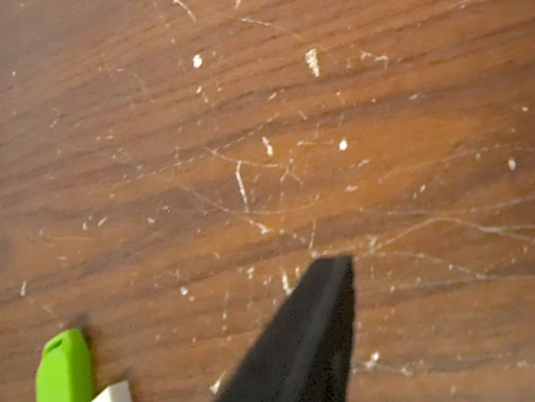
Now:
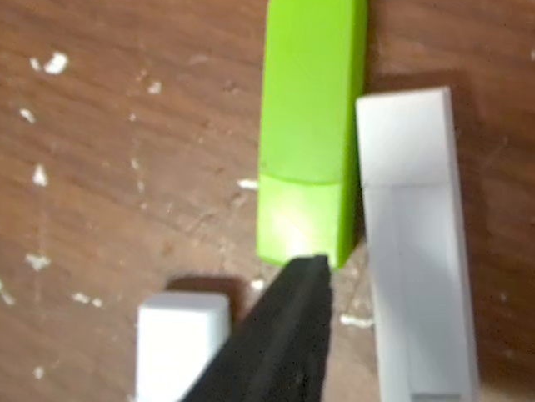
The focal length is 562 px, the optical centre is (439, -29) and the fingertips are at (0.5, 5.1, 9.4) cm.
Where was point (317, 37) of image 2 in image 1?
[55, 388]
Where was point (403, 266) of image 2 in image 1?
out of view
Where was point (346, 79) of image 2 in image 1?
out of view
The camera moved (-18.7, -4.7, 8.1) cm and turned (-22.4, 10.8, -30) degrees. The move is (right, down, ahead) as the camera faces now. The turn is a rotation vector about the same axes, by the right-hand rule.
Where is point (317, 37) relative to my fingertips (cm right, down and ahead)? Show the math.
Same point in image 1: (55, 388)
Lens distortion: small
Corrected for the turn = (55, 388) rotated by (22.4, -10.8, 30) degrees = (-174, -103)
Parallax in x = -174 - 317 = -491 px
Pixels from centre = -174 - 439 = -613 px
Depth = (focal length * move right - pixels from centre * move ahead) / parallax = (562 * (-18.7) - (-613) * 8.1) / (-491) = (-10509.4 - (-4965.3)) / (-491) = -5544.1 / (-491) = 11.3 cm
Right of the camera = (x - centre x) * depth / focal length = (317 - 439) * 11.3 / 562 = -2.5 cm
Down from the camera = (y - centre y) * depth / focal length = (37 - (-29)) * 11.3 / 562 = 1.3 cm
From the fingertips = (right, down, depth) - fingertips = (-2.5, 1.3, 11.3) - (0.5, 5.1, 9.4) = (-3.0, -3.8, 1.9) cm
Between the fingers? no
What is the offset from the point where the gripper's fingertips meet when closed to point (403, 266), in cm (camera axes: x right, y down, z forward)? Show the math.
Same point in image 1: out of view, so can't triangulate
Depth by eye ≈ 10.8 cm
Right of the camera ≈ -0.7 cm
Down from the camera ≈ 5.3 cm
From the fingertips = (right, down, depth) - fingertips = (-0.7, 5.3, 10.8) - (0.5, 5.1, 9.4) = (-1.2, 0.2, 1.4) cm
Between the fingers? maybe
